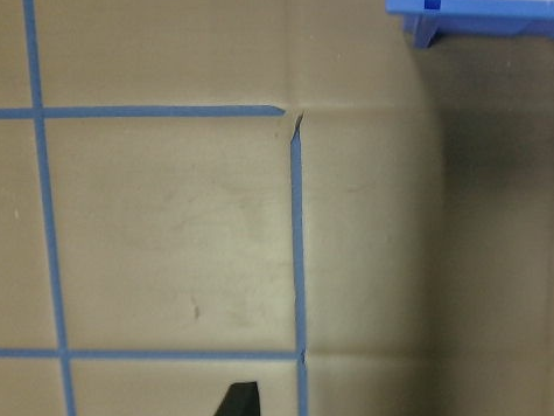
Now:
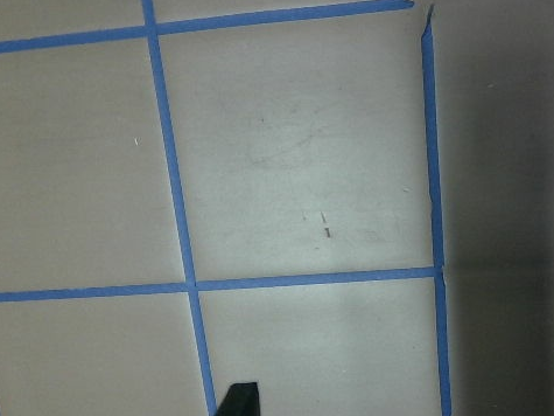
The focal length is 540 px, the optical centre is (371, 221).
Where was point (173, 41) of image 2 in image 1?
[58, 125]
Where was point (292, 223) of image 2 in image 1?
[163, 302]
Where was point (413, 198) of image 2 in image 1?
[278, 286]
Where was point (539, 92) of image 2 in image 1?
[396, 200]
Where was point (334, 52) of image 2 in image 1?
[209, 147]
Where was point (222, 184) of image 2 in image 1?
[97, 260]
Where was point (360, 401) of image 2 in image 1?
out of view
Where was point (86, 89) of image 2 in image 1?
out of view
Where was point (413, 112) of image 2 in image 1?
[281, 208]
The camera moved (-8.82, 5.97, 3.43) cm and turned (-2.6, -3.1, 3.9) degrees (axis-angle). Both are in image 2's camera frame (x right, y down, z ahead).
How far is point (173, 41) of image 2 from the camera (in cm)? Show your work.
Same point in image 1: (58, 125)
Lens distortion: small
With the camera's turn undone = (58, 125) rotated by (2.6, 3.1, -3.9) degrees = (87, 123)
Disparity in x = 87 - 173 = -86 px
Pixels from centre = 87 - 371 = -284 px
Depth = (focal length * move right - pixels from centre * move ahead) / disparity = (540 * (-8.82) - (-284) * 3.43) / (-86) = (-4762.8 - (-974.12)) / (-86) = -3788.68 / (-86) = 44.1 cm
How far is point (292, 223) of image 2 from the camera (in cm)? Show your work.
Same point in image 1: (163, 302)
Lens distortion: small
With the camera's turn undone = (163, 302) rotated by (2.6, 3.1, -3.9) degrees = (202, 288)
Disparity in x = 202 - 292 = -90 px
Pixels from centre = 202 - 371 = -169 px
Depth = (focal length * move right - pixels from centre * move ahead) / disparity = (540 * (-8.82) - (-169) * 3.43) / (-90) = (-4762.8 - (-579.67)) / (-90) = -4183.13 / (-90) = 46.5 cm
